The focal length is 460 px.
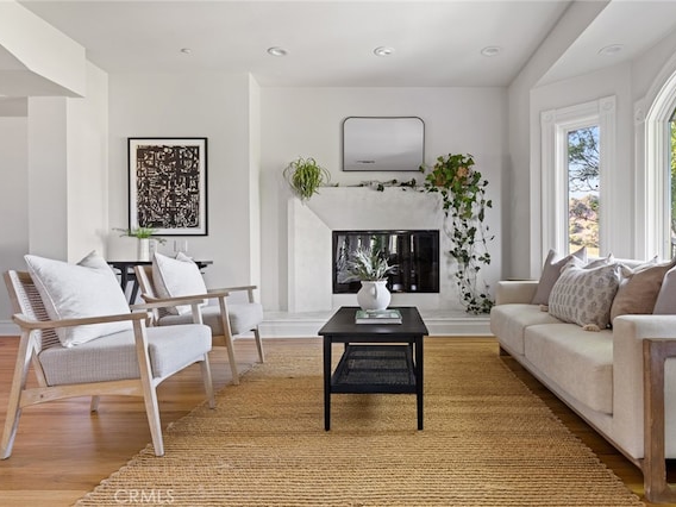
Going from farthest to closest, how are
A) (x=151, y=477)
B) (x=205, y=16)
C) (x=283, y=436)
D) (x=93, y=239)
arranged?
(x=93, y=239), (x=205, y=16), (x=283, y=436), (x=151, y=477)

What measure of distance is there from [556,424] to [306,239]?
11.0 ft

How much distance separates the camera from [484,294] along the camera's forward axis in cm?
515

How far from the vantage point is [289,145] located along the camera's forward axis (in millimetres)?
5231

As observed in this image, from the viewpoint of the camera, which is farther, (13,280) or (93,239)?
(93,239)

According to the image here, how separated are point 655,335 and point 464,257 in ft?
11.6

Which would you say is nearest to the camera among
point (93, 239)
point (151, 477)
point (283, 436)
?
point (151, 477)

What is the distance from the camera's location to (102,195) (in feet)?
15.8

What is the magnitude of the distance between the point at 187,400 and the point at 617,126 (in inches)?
157

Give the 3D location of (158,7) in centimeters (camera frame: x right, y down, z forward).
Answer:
(-135, -186, 351)

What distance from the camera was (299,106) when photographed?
524 cm

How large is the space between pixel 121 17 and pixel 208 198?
177 centimetres

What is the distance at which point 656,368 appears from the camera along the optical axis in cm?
151

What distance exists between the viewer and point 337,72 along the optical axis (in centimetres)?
477

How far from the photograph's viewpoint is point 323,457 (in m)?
1.89

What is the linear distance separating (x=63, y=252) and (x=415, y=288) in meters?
3.53

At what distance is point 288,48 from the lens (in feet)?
13.8

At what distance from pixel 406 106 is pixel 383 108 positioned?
0.85 ft

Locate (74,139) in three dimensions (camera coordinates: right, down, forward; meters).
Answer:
(-2.43, -1.05, 4.30)

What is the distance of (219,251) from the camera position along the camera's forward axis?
190 inches

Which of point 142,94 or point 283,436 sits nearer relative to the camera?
point 283,436

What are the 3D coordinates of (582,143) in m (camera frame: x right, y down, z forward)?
(2.30, -1.03, 4.28)

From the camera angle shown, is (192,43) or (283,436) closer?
(283,436)
